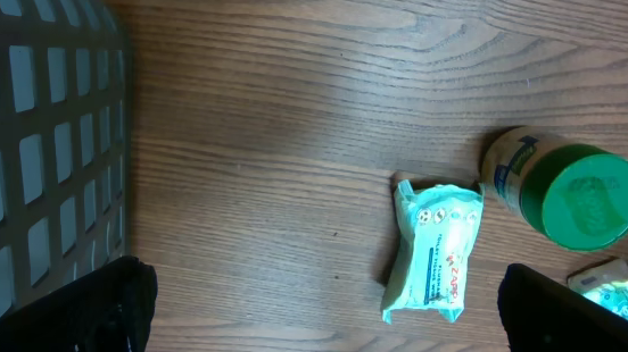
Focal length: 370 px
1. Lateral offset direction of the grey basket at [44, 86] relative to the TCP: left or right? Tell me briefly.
Left for the grey basket at [44, 86].
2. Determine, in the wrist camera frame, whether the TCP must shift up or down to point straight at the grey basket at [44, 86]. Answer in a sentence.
Head up to aim at the grey basket at [44, 86].
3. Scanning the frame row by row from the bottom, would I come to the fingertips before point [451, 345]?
No.
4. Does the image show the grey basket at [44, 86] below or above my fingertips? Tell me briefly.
In the image, the grey basket at [44, 86] is above the fingertips.
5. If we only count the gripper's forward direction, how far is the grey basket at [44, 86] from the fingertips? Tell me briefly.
Around 0.071 m forward.
